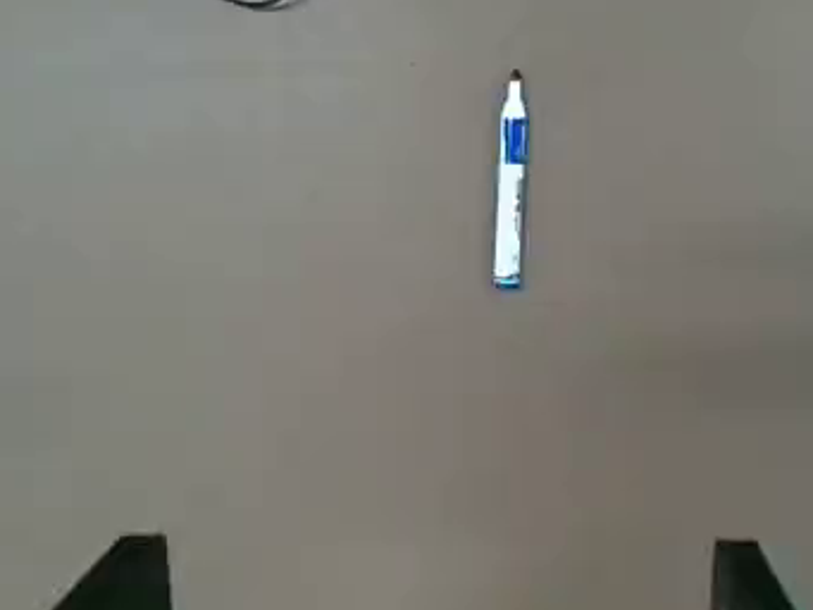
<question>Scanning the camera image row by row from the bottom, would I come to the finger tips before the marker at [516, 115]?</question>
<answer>Yes.</answer>
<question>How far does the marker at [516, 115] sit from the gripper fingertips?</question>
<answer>Around 44.4 centimetres to the marker at [516, 115].</answer>
